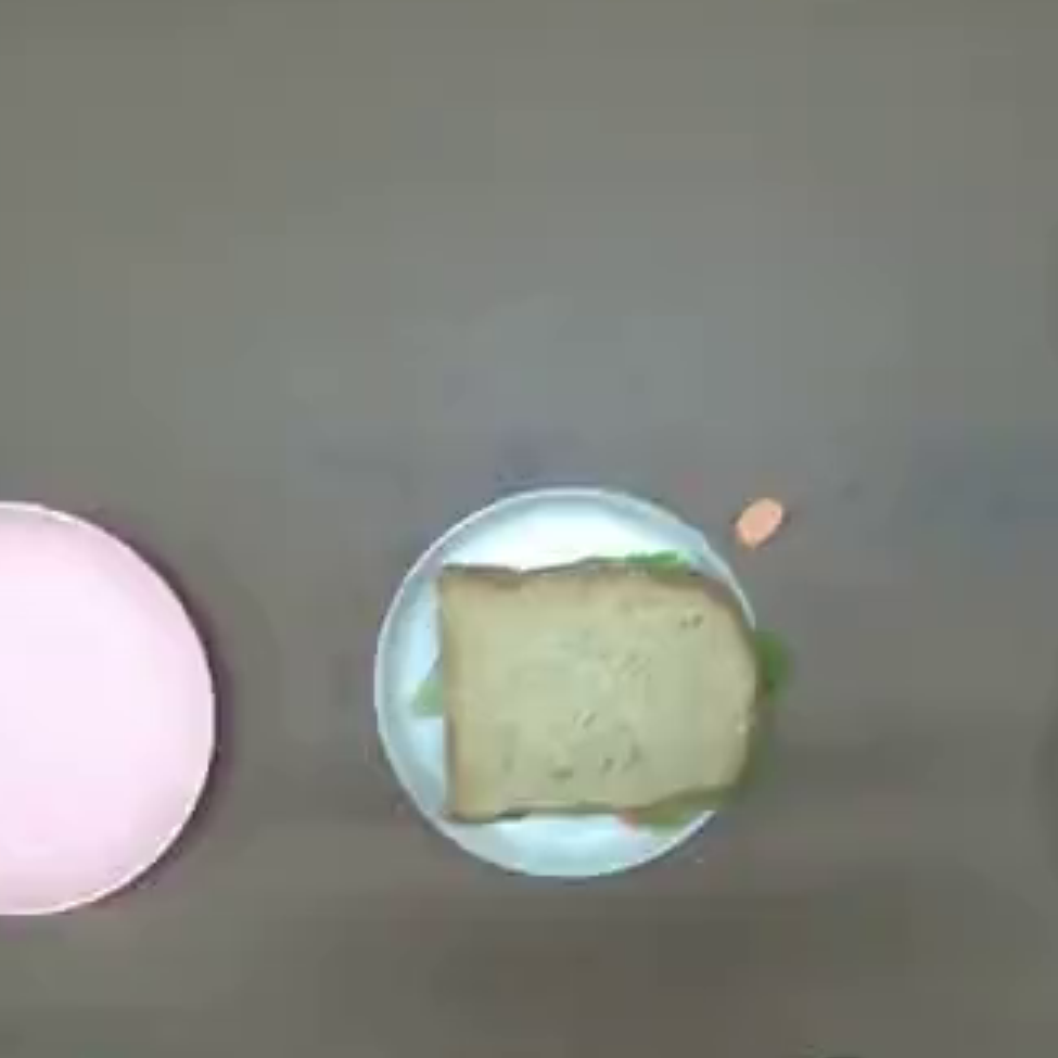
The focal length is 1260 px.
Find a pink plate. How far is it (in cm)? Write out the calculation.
Pixel: (8, 682)
Opposite edges: (8, 506), (8, 913)
Span in the image = 913 - 506 = 407 px
True span: about 19.7 cm
Distance from the camera = focal length * true span / span in the image = 1260 * 19.7 / 407 = 61.0 cm
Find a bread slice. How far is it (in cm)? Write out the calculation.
Pixel: (600, 678)
Opposite edges: (444, 694), (757, 680)
Span in the image = sqrt((757 - 444)^2 + (694 - 680)^2) = 313 px
True span: about 13.8 cm
Distance from the camera = focal length * true span / span in the image = 1260 * 13.8 / 313 = 55.6 cm
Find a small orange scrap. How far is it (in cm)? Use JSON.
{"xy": [760, 519], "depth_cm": 60.7}
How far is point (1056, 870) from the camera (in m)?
0.626
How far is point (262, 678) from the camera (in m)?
0.621
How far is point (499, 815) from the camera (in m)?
0.573
